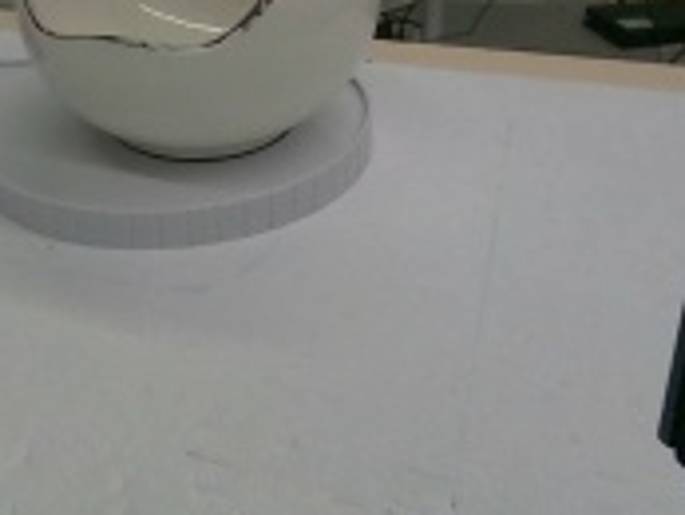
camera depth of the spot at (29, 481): 21 cm.
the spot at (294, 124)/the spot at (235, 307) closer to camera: The spot at (235, 307).
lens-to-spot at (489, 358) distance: 26 cm.
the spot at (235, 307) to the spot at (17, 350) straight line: 7 cm.
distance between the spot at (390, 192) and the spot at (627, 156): 10 cm.
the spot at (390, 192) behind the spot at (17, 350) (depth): 8 cm.
